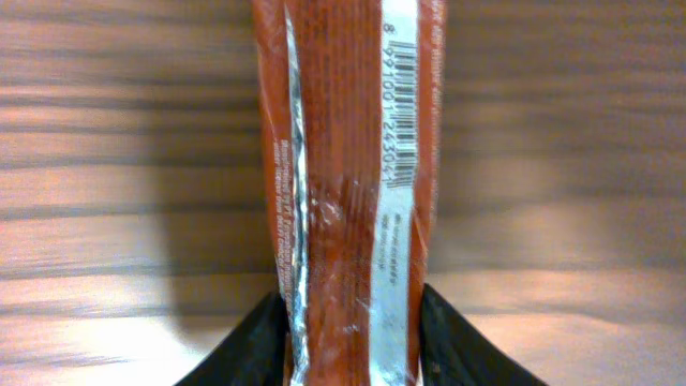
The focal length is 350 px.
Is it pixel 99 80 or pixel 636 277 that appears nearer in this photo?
pixel 99 80

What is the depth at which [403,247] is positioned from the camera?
79 millimetres

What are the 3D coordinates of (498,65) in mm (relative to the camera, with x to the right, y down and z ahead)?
(45, -36, 98)

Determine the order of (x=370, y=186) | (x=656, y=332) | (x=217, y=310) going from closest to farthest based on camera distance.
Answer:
(x=370, y=186) → (x=217, y=310) → (x=656, y=332)

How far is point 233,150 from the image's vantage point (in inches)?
3.56

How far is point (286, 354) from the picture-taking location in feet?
0.270

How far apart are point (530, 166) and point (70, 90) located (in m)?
0.125

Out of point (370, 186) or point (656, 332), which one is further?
point (656, 332)

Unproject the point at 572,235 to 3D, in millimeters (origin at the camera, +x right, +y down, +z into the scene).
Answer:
(74, 14, 109)

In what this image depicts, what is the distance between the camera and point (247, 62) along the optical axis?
0.088 metres

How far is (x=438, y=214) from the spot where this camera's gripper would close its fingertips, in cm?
4.1

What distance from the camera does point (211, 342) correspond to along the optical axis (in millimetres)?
97

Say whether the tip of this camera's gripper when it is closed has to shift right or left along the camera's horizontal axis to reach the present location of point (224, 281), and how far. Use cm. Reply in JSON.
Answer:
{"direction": "left", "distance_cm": 3.1}

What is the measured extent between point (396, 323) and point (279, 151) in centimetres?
4.7

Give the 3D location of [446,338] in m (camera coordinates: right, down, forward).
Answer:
(0.021, 0.028, 0.067)

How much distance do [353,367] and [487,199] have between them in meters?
0.060

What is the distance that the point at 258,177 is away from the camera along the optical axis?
3.64 inches

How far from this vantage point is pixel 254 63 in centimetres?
8.8

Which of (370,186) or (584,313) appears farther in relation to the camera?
(584,313)

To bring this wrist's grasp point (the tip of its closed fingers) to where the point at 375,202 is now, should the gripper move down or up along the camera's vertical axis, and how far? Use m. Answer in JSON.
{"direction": "up", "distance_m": 0.033}

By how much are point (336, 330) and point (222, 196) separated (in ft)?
0.146

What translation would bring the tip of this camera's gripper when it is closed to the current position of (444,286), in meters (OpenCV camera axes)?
(0.032, -0.006, 0.010)

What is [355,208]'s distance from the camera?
0.075 meters

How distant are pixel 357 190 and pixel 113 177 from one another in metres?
0.062

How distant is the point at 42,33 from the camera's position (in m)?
0.080

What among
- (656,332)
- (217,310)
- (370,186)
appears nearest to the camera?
(370,186)
